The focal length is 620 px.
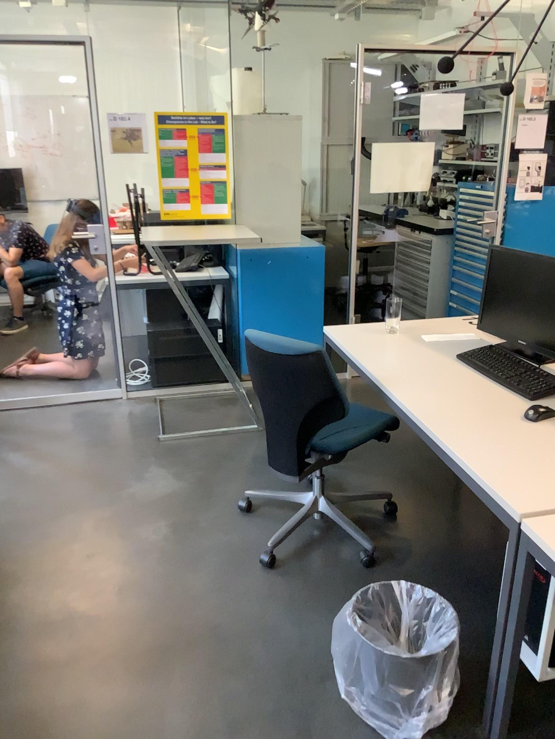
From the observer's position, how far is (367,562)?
2.38 meters

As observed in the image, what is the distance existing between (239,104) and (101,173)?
3.74ft

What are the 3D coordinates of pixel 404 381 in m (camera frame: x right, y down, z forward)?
(0.46, 0.07, 2.23)

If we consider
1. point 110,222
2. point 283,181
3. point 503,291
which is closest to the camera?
point 503,291

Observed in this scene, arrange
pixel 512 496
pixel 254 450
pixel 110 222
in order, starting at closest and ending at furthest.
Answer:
pixel 512 496, pixel 254 450, pixel 110 222

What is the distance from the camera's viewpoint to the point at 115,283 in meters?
3.91

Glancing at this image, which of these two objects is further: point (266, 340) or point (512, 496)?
point (266, 340)

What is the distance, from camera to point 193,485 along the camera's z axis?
2.96m

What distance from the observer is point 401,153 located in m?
3.96

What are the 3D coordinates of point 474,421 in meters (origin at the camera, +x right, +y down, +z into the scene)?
(0.61, 0.19, 1.91)

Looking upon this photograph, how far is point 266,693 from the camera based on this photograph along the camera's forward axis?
184 centimetres

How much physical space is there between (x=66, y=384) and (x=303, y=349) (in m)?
2.64

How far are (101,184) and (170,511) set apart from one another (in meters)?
1.92

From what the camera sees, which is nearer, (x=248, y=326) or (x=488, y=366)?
(x=488, y=366)

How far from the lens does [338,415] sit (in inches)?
89.5

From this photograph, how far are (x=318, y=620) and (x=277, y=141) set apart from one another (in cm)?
277

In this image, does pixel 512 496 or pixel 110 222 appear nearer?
pixel 512 496

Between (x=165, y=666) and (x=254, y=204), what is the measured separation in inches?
108

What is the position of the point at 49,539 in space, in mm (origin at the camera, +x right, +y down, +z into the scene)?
(-939, 738, 2547)

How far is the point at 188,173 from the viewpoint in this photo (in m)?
3.63

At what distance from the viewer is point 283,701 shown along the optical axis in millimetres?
1812

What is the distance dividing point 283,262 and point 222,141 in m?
0.83

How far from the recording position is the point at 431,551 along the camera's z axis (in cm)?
245
